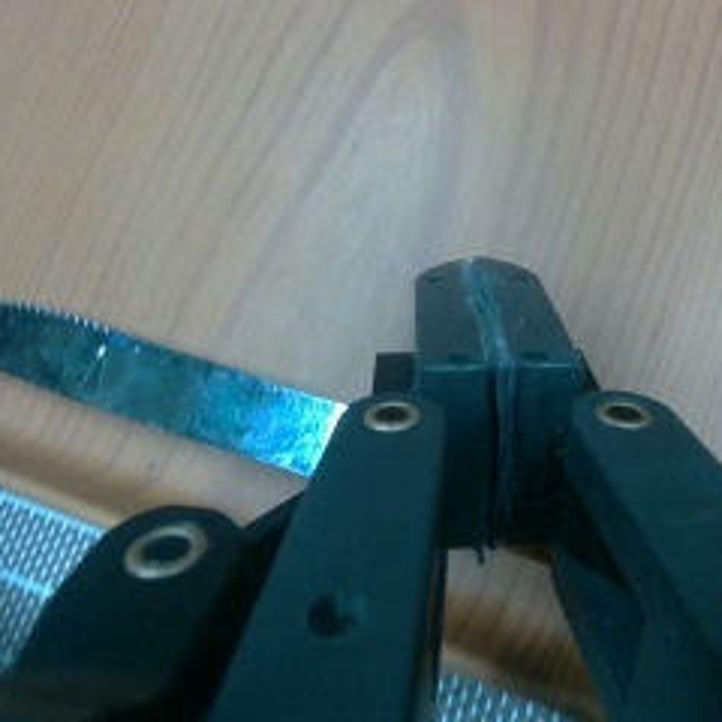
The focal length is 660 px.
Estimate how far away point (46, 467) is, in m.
0.12
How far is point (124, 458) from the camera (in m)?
0.12
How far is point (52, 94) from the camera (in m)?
0.15
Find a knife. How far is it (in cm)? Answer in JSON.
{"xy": [166, 389], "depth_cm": 12.0}
